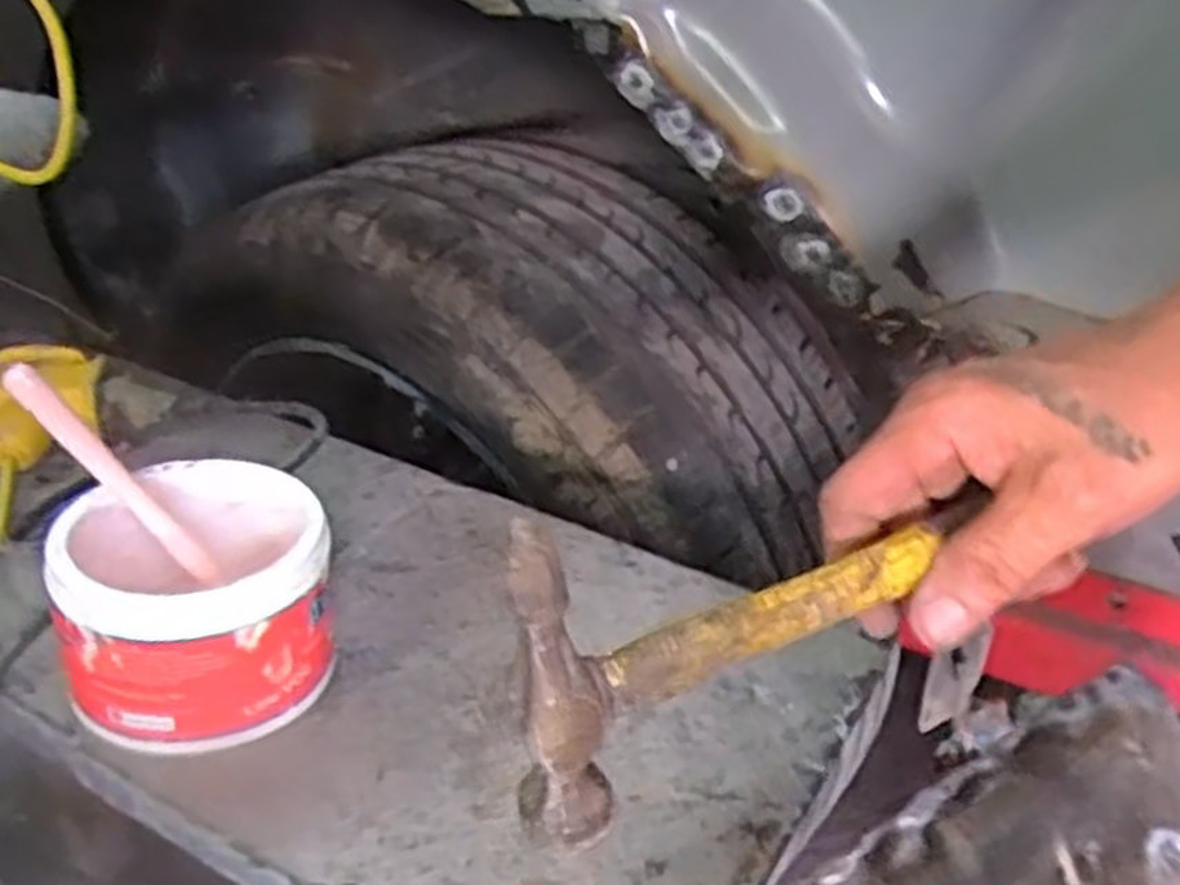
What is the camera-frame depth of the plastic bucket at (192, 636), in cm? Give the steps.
Edges: (188, 459), (188, 754)
True span across the view ≈ 12.2 cm
Span in pixels = 754 - 459 = 295 px
Focal length ≈ 1090 px
Distance from the camera = focal length × true span / span in pixels = 1090 × 12.2 / 295 = 45.1 cm
